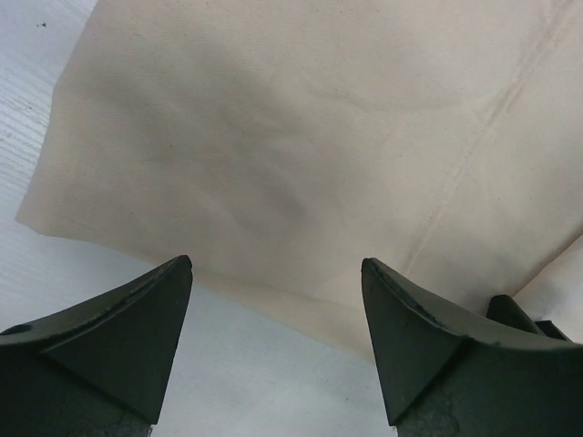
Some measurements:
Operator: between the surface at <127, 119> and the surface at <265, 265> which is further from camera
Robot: surface at <265, 265>
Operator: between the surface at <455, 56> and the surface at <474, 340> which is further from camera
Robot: surface at <455, 56>
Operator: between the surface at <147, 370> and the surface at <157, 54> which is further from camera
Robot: surface at <157, 54>
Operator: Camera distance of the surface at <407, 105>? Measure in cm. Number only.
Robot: 20.0
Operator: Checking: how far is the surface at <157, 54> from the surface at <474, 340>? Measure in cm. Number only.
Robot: 15.5
